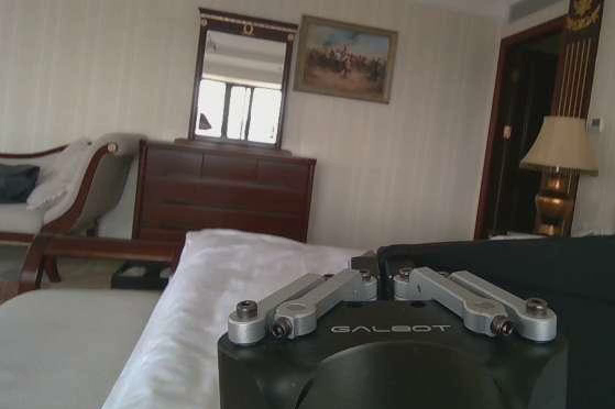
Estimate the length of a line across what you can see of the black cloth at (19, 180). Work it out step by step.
True size ≈ 23.1 cm
Opposite edges: (19, 165), (19, 202)
Apparent size = 202 - 165 = 37 px
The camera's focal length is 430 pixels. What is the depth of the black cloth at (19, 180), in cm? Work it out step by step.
Distance = focal length × true size / apparent size = 430 × 23.1 / 37 = 268.5 cm
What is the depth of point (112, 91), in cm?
314.6
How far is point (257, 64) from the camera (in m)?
3.314
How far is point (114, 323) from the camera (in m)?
1.131
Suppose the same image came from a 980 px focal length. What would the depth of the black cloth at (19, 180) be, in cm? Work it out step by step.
Distance = focal length × true size / apparent size = 980 × 23.1 / 37 = 611.8 cm
